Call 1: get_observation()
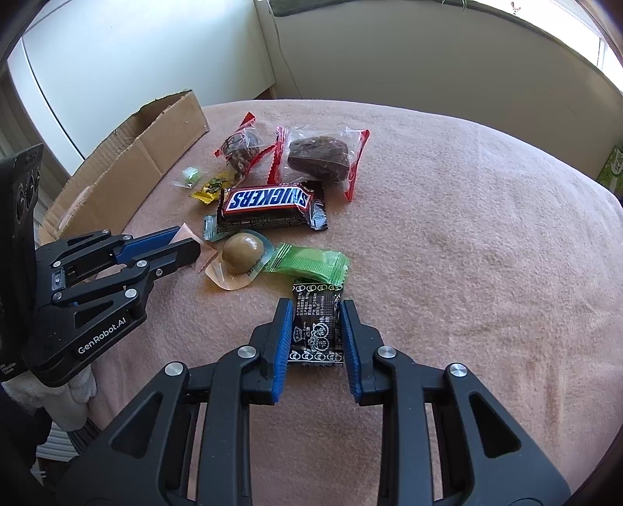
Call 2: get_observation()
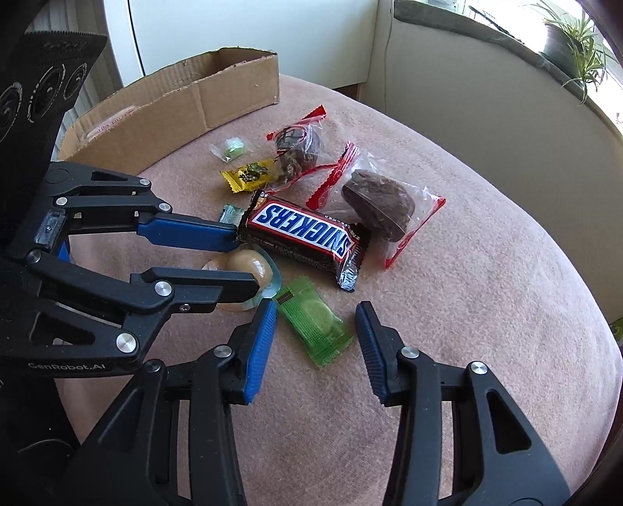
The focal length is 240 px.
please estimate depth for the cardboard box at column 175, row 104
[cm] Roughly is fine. 16
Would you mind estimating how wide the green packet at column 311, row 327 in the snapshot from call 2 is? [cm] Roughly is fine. 2
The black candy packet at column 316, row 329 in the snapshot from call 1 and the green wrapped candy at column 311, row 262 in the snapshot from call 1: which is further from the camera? green wrapped candy
